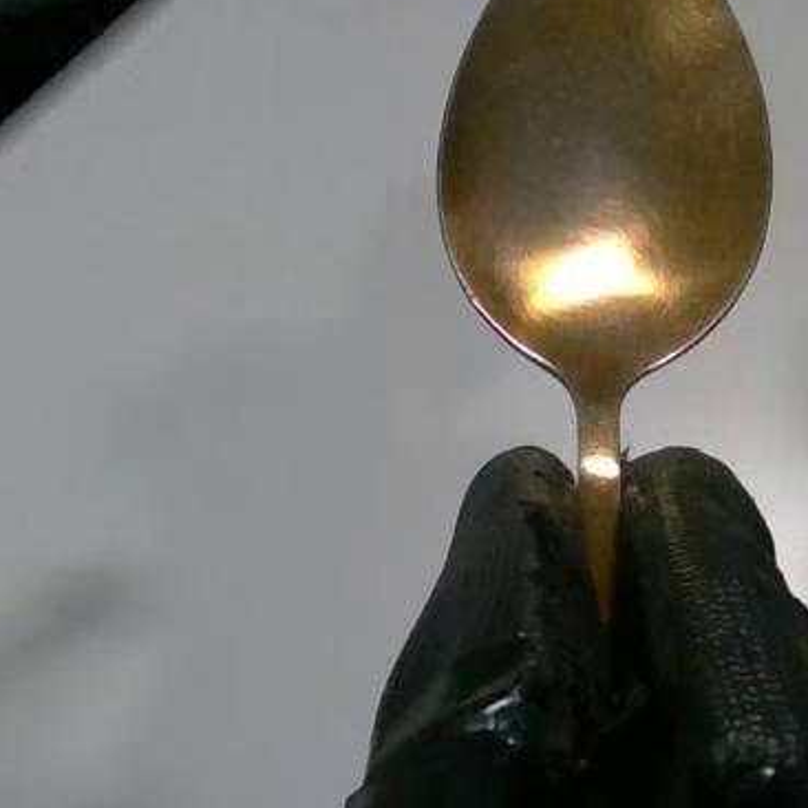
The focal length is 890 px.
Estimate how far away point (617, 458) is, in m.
0.11
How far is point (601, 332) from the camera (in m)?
0.12
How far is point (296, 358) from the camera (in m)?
0.21
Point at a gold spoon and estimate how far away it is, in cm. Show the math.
Position in the image: (608, 162)
Opposite edges: (443, 188), (726, 306)
Size in the image = √((726 − 443)² + (306 − 188)²) = 307 px
Physical size ≈ 4.1 cm
Depth = focal length × physical size / size in the image = 890 × 4.1 / 307 = 11.9 cm
